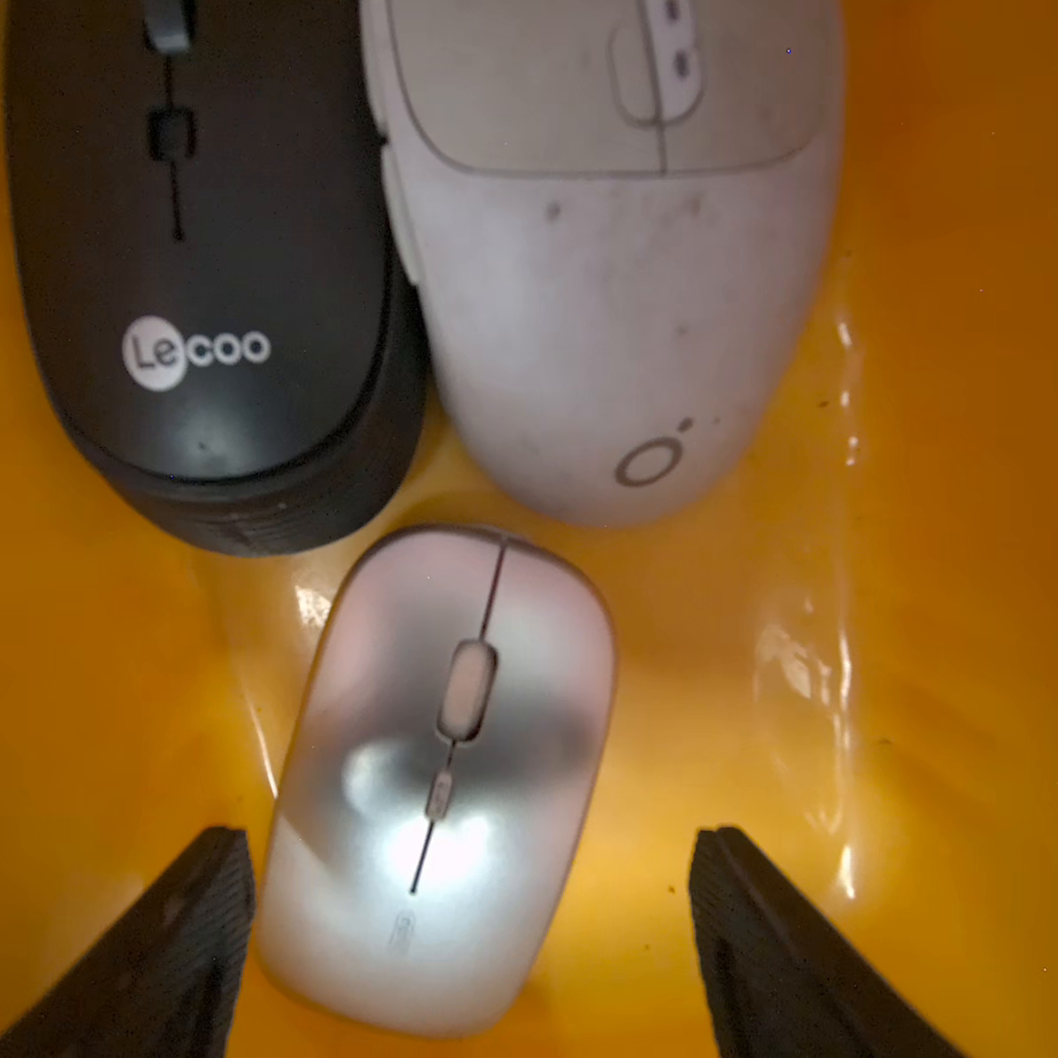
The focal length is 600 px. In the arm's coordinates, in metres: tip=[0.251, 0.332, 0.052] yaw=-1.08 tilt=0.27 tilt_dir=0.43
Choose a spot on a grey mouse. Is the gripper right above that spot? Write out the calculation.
Grey mouse: pixel (437, 781)
Spot straight below the gripper: (486, 782)
Error right in the picture ≈ -0.009 m
Error up in the picture ≈ -0.001 m
Picture right, in the arm's axes = (cos(yaw), sin(yaw)) = (cos(-1.08), sin(-1.08)) = (0.471, -0.882)
Picture up, in the arm's axes = (-sin(yaw), cos(yaw)) = (0.882, 0.471)
Move = error right × picture right + error up × picture up = -0.009 × (0.471, -0.882) + (-0.001) × (0.882, 0.471) = (-0.005, 0.007) m
Target = tip + move = (0.251, 0.332) + (-0.005, 0.007) = (0.246, 0.339) m
Distance to move = √((-0.005)² + 0.007²) = 0.009 m
Lined up (within 0.02 m)? 0.009 < 0.02, so yes
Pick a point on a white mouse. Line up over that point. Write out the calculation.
White mouse: pixel (615, 133)
Spot straight below the gripper: (486, 782)
Error right in the picture ≈ 0.014 m
Error up in the picture ≈ 0.097 m
Picture right, in the arm's axes = (cos(yaw), sin(yaw)) = (cos(-1.08), sin(-1.08)) = (0.471, -0.882)
Picture up, in the arm's axes = (-sin(yaw), cos(yaw)) = (0.882, 0.471)
Move = error right × picture right + error up × picture up = 0.014 × (0.471, -0.882) + 0.097 × (0.882, 0.471) = (0.092, 0.033) m
Target = tip + move = (0.251, 0.332) + (0.092, 0.033) = (0.343, 0.365) m
Distance to move = √(0.092² + 0.033²) = 0.098 m
Lined up to begin with (within 0.02 m)? 0.098 ≥ 0.02, so no
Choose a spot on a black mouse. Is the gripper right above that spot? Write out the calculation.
Black mouse: pixel (223, 318)
Spot straight below the gripper: (486, 782)
Error right in the picture ≈ -0.039 m
Error up in the picture ≈ 0.078 m
Picture right, in the arm's axes = (cos(yaw), sin(yaw)) = (cos(-1.08), sin(-1.08)) = (0.471, -0.882)
Picture up, in the arm's axes = (-sin(yaw), cos(yaw)) = (0.882, 0.471)
Move = error right × picture right + error up × picture up = -0.039 × (0.471, -0.882) + 0.078 × (0.882, 0.471) = (0.050, 0.071) m
Target = tip + move = (0.251, 0.332) + (0.050, 0.071) = (0.301, 0.403) m
Distance to move = √(0.050² + 0.071²) = 0.087 m
Lined up (within 0.02 m)? 0.087 ≥ 0.02, so no
